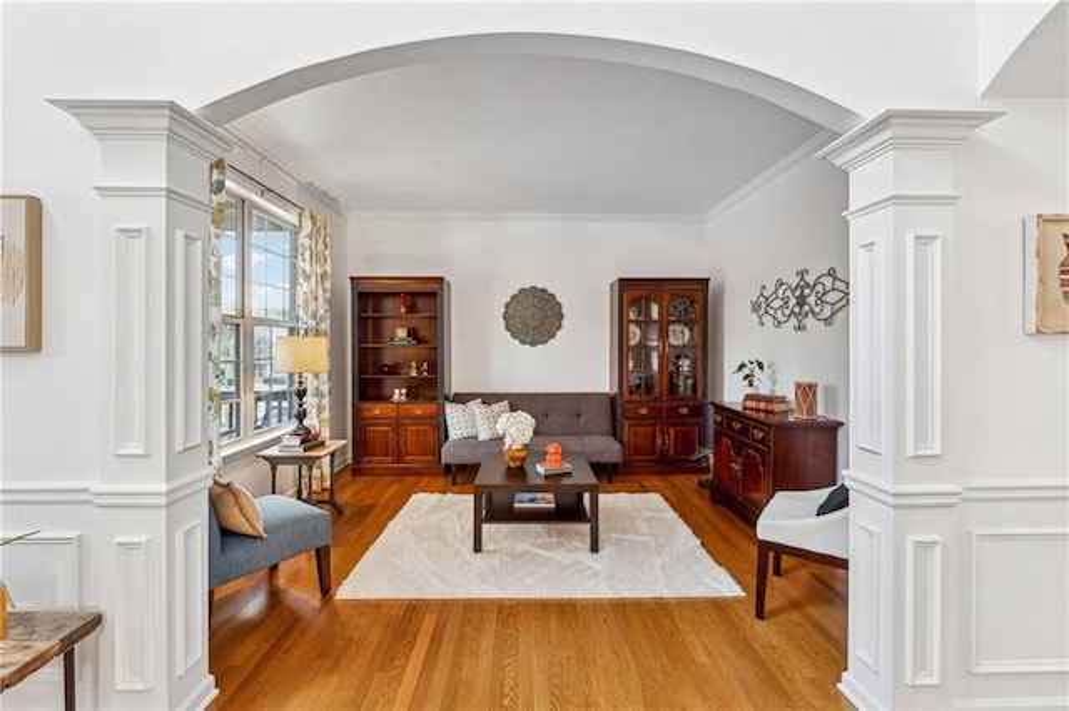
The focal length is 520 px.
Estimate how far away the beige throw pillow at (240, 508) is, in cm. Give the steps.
Opposite edges: (214, 478), (264, 537)
True size ≈ 37.7 cm
Size in pixels = √((264 − 214)² + (537 − 478)²) = 77 px
Distance from the camera = focal length × true size ÷ size in pixels = 520 × 37.7 ÷ 77 = 254.6 cm
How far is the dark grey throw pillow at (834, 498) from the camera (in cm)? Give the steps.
Opposite edges: (816, 510), (849, 497)
True size ≈ 17.7 cm
Size in pixels = √((849 − 816)² + (510 − 497)²) = 35 px
Distance from the camera = focal length × true size ÷ size in pixels = 520 × 17.7 ÷ 35 = 263.0 cm
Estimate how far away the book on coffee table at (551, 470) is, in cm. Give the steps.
Opposite edges: (535, 469), (572, 468)
True size ≈ 25.6 cm
Size in pixels = √((572 − 535)² + (469 − 468)²) = 37 px
Distance from the camera = focal length × true size ÷ size in pixels = 520 × 25.6 ÷ 37 = 359.8 cm
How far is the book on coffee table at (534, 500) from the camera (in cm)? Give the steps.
Opposite edges: (513, 501), (555, 501)
True size ≈ 29.4 cm
Size in pixels = 555 − 513 = 42 px
Distance from the camera = focal length × true size ÷ size in pixels = 520 × 29.4 ÷ 42 = 364.0 cm
